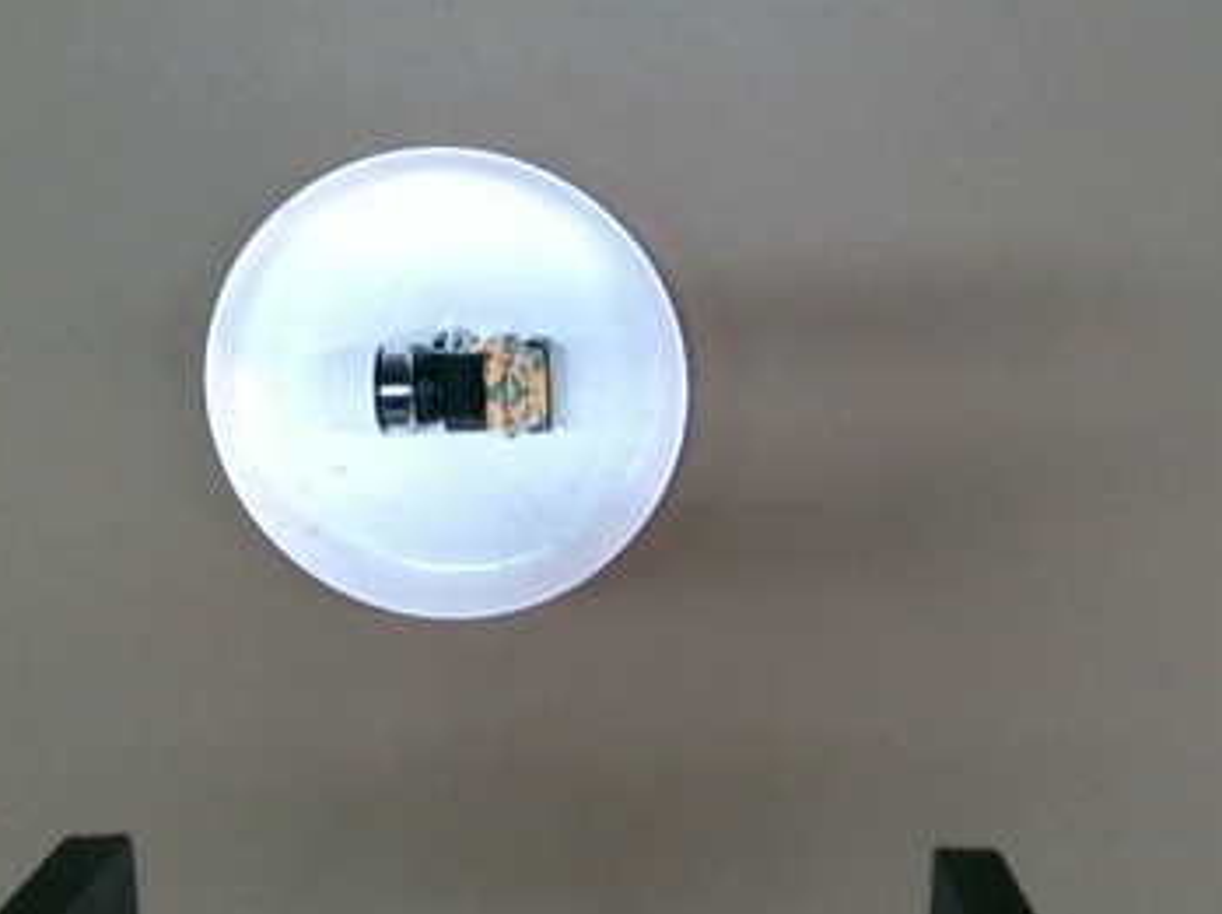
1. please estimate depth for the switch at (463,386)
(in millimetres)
Approx. 506 mm.
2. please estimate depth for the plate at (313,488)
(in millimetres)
Approx. 542 mm.
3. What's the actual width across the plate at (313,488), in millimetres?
Approx. 187 mm.
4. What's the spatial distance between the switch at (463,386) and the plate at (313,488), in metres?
Approx. 0.084 m.
